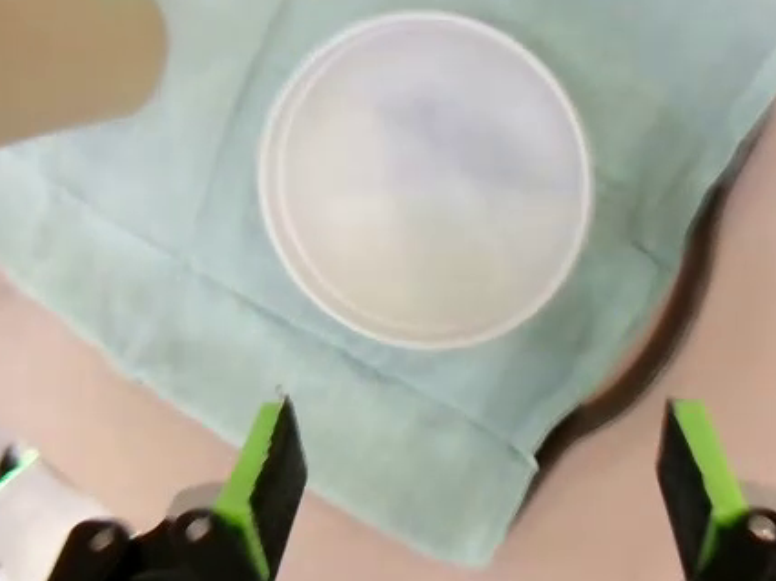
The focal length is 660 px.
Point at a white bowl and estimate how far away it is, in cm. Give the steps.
Location: (425, 177)
Edge pixels: (257, 180), (592, 180)
Size in pixels = 592 - 257 = 335 px
Actual size ≈ 12.4 cm
Depth = focal length × actual size / size in pixels = 660 × 12.4 / 335 = 24.4 cm
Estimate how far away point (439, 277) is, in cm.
24.7
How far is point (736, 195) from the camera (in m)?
0.250
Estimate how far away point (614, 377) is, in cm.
26.7
